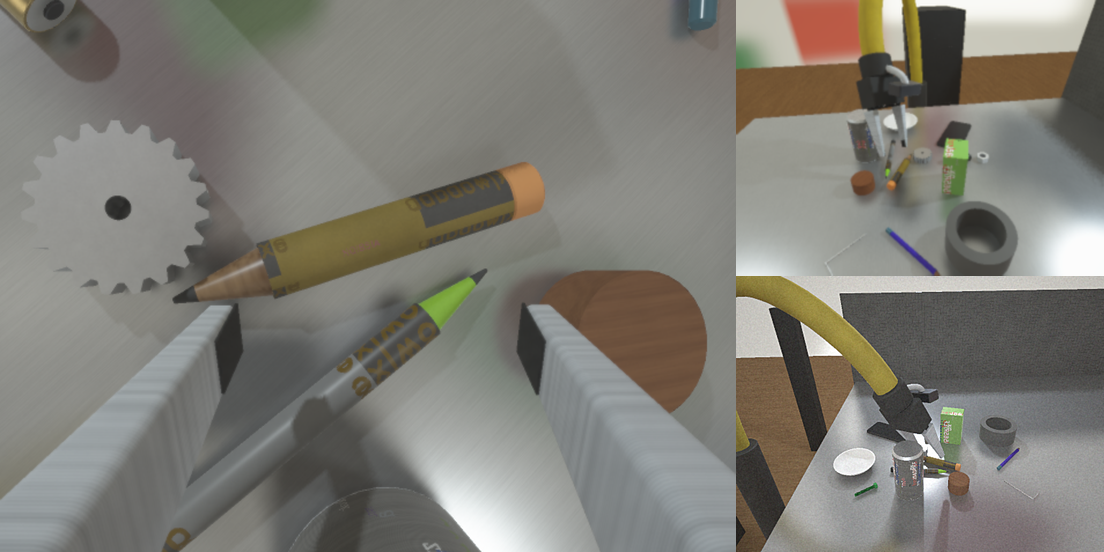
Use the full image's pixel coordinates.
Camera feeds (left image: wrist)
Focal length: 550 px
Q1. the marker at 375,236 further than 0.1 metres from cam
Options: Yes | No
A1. Yes

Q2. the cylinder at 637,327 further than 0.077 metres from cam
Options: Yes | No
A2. Yes

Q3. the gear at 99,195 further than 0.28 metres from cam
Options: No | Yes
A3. No

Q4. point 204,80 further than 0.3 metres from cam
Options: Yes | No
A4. No

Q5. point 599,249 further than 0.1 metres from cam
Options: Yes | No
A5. Yes

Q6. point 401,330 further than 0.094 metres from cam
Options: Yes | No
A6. Yes

